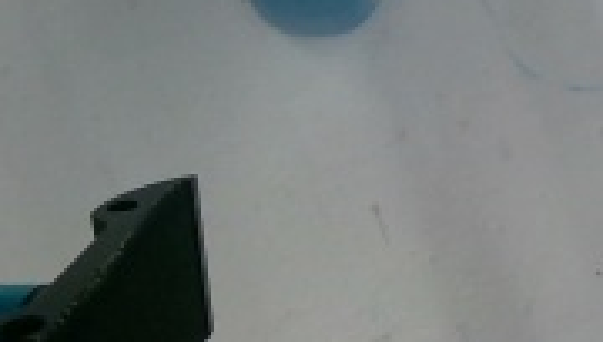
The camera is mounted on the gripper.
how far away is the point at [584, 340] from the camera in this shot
Looks like 245 millimetres.

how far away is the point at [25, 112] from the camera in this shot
Looks like 264 millimetres.

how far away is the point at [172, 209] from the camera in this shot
Looks like 98 millimetres.

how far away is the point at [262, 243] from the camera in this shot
Looks like 256 millimetres.

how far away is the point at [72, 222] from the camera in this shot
Looks like 262 millimetres.

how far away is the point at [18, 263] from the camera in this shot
Looks like 264 millimetres.

